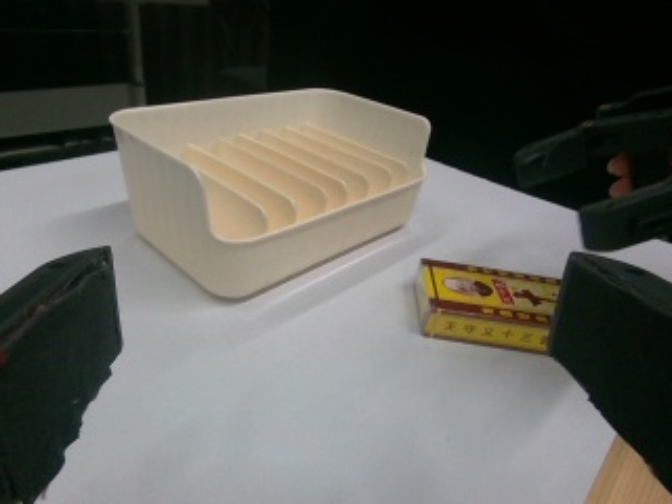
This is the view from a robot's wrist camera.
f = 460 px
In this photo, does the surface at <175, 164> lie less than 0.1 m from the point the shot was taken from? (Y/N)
N

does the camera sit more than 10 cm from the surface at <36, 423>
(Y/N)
N

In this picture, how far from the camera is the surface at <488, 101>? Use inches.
~44.5 in

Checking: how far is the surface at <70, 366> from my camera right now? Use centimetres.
~6.6 cm

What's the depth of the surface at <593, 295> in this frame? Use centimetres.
~8.5 cm

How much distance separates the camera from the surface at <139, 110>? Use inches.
~12.5 in

